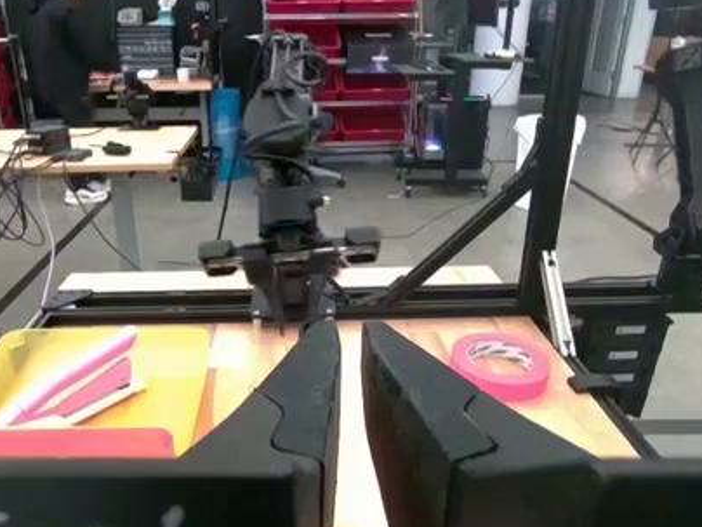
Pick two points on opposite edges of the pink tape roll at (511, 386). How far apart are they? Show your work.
Real span ≈ 12.0 cm
Opposite edges: (452, 350), (547, 381)
Span in pixels = sqrt((547 - 452)^2 + (381 - 350)^2) = 100 px
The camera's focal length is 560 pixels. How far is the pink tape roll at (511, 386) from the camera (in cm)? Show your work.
Depth = focal length * real span / span in pixels = 560 * 12.0 / 100 = 67.2 cm
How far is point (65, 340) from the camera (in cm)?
70.8
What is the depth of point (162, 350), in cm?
75.8
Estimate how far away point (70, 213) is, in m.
3.683
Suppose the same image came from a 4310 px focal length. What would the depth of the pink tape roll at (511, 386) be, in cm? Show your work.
Depth = focal length * real span / span in pixels = 4310 * 12.0 / 100 = 517.2 cm
